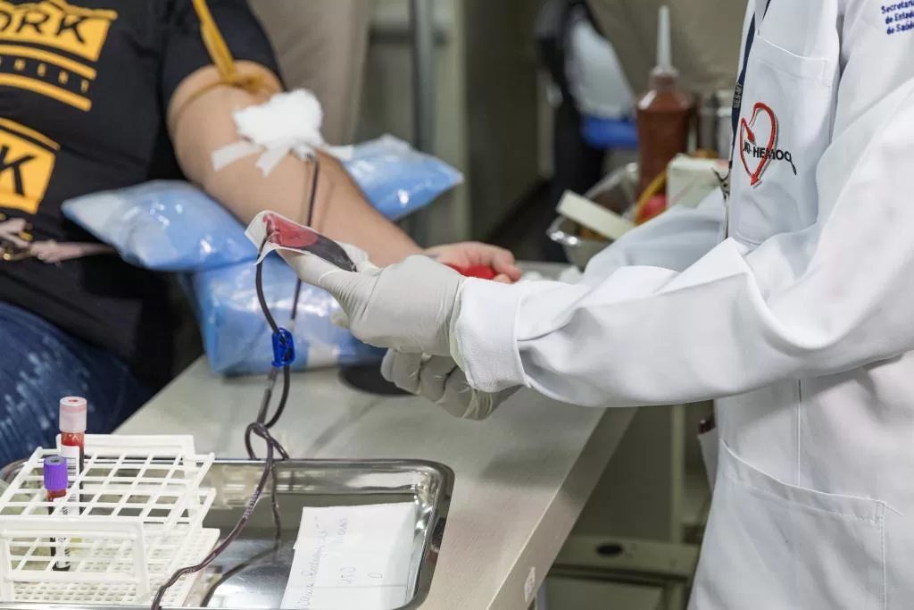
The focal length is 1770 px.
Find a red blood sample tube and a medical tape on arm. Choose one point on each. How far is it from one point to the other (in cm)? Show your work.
Red blood sample tube: pixel (73, 435), depth ≈ 137.7 cm
Medical tape on arm: pixel (278, 132), depth ≈ 181.0 cm
Gap across the image ≈ 30.0 cm
Depth gap = 181.0 - 137.7 = 43.3 cm
Total distance = √(gap across the image² + depth gap²) = √(30.0² + 43.3²) = 52.7 cm
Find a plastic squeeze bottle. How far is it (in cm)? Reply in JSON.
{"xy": [660, 112], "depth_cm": 187.5}
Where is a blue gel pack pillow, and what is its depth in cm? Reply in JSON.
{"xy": [220, 235], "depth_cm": 175.8}
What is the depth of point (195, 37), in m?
1.891
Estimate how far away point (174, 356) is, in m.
1.916
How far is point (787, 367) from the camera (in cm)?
128.8
